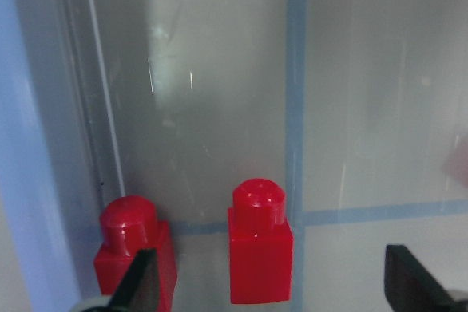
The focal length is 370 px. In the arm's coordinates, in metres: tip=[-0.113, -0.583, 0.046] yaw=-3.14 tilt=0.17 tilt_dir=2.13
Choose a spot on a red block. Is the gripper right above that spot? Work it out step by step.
Red block: at (262, 240)
Where the gripper would land: (262, 232)
Error right in the image: about -0.001 m
Error up in the image: about -0.003 m
Image right, in the arm's axes = (cos(yaw), sin(yaw)) = (cos(-3.14), sin(-3.14)) = (-1.000, -0.002)
Image up, in the arm's axes = (-sin(yaw), cos(yaw)) = (0.002, -1.000)
Move = error right * image right + error up * image up = -0.001 * (-1.000, -0.002) + (-0.003) * (0.002, -1.000) = (0.001, 0.003) m
New position = tip + move = (-0.113, -0.583) + (0.001, 0.003) = (-0.112, -0.580) m
Distance to move = sqrt(0.001^2 + 0.003^2) = 0.003 m
Lined up (within 0.02 m)? 0.003 < 0.02, so yes
